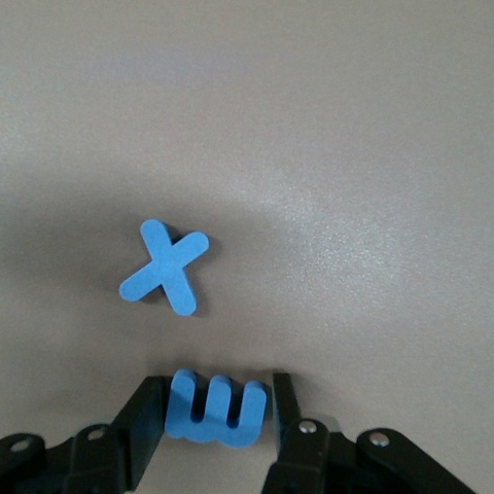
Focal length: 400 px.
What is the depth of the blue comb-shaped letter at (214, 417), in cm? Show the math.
True size: about 2.4 cm
Edge pixels: (211, 441), (221, 376)
Size in pixels = sqrt((221 - 211)^2 + (441 - 376)^2) = 66 px
Depth = focal length * true size / size in pixels = 400 * 2.4 / 66 = 14.5 cm
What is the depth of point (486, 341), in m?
0.162
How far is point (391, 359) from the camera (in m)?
0.160
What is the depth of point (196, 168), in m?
0.154
